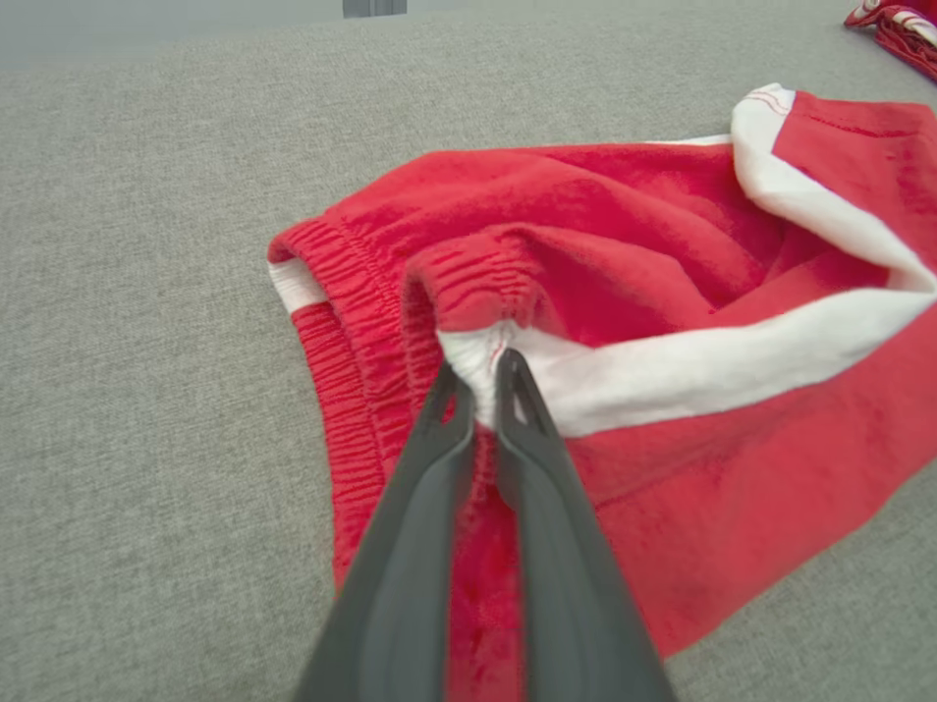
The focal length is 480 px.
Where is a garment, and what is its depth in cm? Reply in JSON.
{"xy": [620, 256], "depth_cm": 12.1}
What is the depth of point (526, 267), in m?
0.110
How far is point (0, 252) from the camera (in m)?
0.167
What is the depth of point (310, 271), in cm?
14.3
